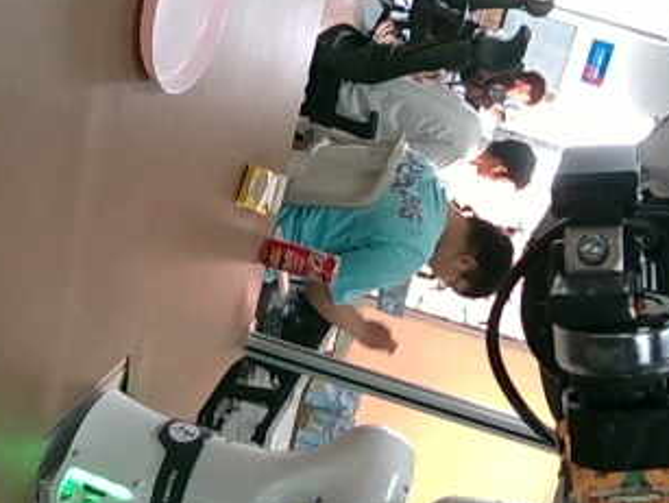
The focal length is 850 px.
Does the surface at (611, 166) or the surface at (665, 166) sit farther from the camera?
The surface at (665, 166)
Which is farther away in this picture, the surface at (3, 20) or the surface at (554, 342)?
The surface at (3, 20)
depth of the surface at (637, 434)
29.2 cm
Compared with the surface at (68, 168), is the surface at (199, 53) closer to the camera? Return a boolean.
False
